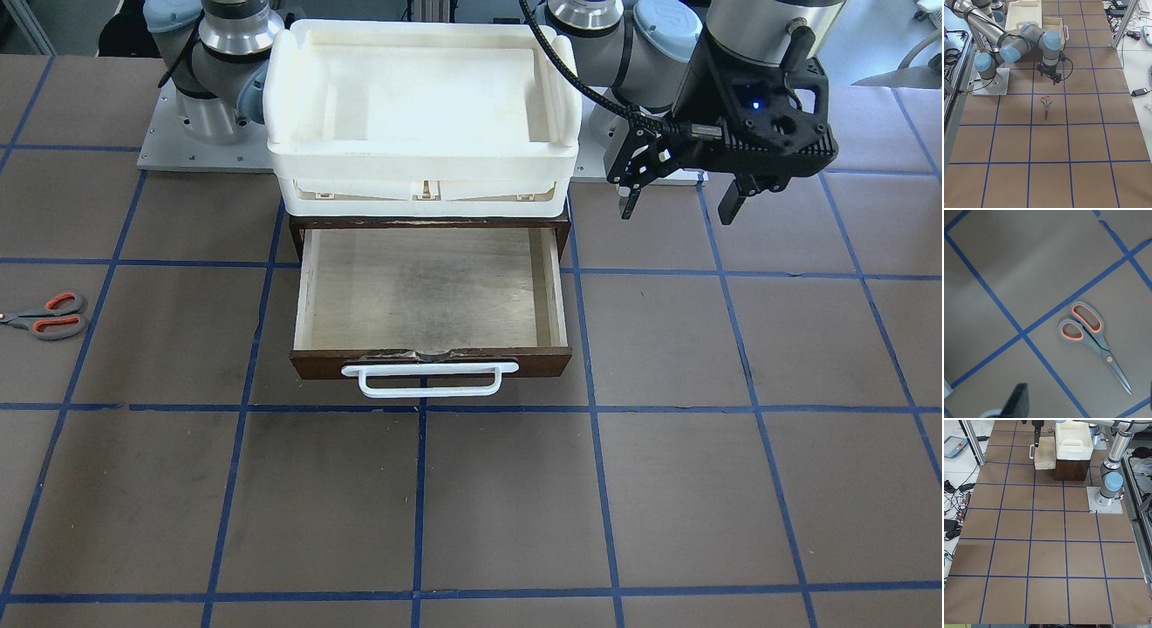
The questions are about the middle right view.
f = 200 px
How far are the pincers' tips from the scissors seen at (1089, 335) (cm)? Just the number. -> 20.4
